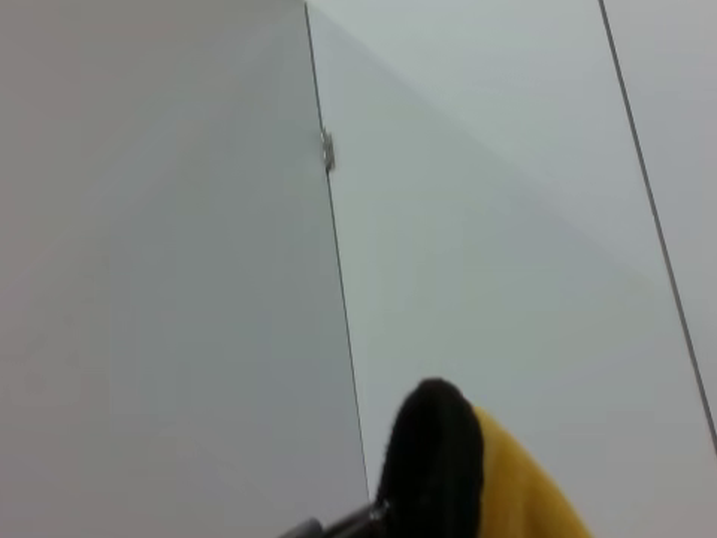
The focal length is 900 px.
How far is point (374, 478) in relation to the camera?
876 mm

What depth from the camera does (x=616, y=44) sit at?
676mm

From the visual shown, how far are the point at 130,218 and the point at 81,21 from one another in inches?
8.61

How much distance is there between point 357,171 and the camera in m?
0.982

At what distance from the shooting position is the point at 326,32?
1.071 metres

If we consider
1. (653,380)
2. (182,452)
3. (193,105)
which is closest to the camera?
(653,380)

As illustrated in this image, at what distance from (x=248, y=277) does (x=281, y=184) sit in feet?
0.403

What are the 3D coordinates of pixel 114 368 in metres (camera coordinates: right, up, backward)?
(-0.219, -0.089, -0.819)

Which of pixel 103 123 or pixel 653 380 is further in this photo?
pixel 103 123

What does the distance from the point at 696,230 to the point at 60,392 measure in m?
0.534

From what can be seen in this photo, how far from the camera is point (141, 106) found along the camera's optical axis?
93.7 centimetres

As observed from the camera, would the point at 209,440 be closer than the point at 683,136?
No

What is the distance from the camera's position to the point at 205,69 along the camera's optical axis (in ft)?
3.263

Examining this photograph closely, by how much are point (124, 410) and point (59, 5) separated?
1.380 feet

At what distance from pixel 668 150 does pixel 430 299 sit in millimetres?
285

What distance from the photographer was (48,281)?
0.822m

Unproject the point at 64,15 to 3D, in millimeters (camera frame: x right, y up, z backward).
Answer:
(-295, 255, -932)

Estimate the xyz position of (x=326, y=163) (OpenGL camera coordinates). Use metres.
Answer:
(-0.036, 0.120, -1.032)

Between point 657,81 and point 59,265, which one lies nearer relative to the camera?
point 657,81

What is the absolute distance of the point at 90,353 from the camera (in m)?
0.814

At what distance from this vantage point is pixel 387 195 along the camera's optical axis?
0.929m

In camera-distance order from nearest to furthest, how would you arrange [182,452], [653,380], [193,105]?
[653,380] → [182,452] → [193,105]

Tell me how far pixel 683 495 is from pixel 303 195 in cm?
53.8
